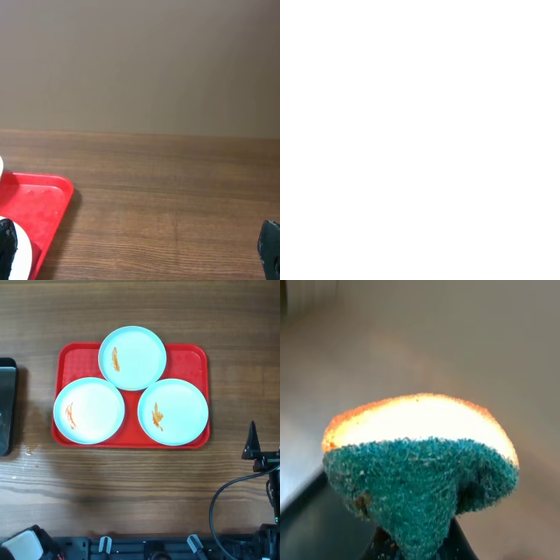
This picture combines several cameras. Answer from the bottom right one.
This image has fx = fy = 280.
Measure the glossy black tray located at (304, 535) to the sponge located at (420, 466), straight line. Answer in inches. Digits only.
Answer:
12.7
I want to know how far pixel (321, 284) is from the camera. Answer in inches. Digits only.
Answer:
20.6
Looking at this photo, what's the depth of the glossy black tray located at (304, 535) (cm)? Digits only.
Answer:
32.7
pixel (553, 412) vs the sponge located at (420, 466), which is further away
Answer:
pixel (553, 412)
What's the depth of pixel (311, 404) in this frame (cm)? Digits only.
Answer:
40.7
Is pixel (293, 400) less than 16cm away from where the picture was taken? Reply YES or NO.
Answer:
NO
